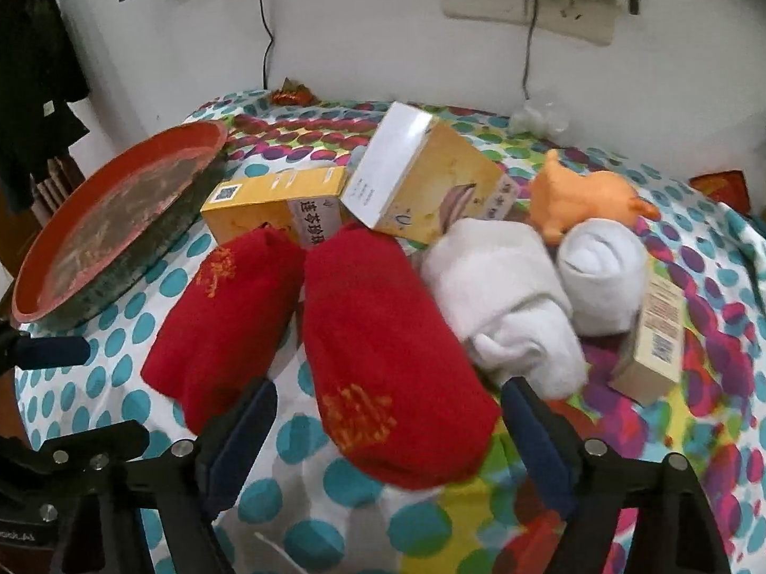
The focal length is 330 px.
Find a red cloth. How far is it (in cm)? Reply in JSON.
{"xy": [406, 407], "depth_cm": 9.5}
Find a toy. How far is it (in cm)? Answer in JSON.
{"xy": [564, 197], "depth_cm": 14.9}
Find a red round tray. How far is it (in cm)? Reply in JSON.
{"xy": [121, 200], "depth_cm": 30.2}
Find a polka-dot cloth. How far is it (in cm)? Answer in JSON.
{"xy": [312, 536], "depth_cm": 10.2}
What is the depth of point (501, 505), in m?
0.104
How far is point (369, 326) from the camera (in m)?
0.106
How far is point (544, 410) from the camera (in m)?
0.083
